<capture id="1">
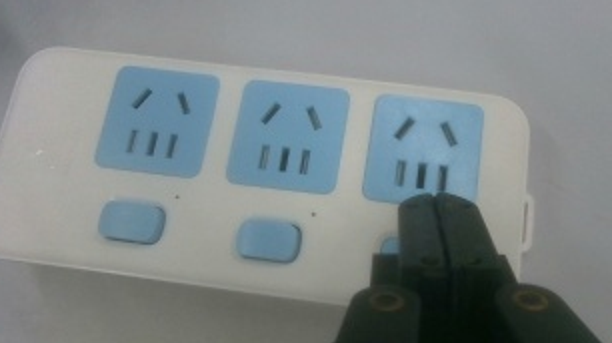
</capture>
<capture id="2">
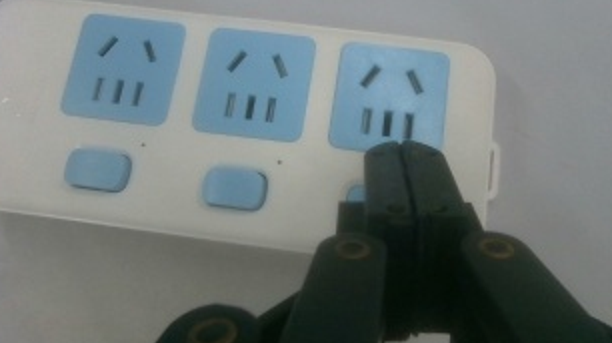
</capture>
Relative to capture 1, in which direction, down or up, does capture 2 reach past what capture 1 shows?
down
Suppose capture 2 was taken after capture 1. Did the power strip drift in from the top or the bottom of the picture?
the bottom
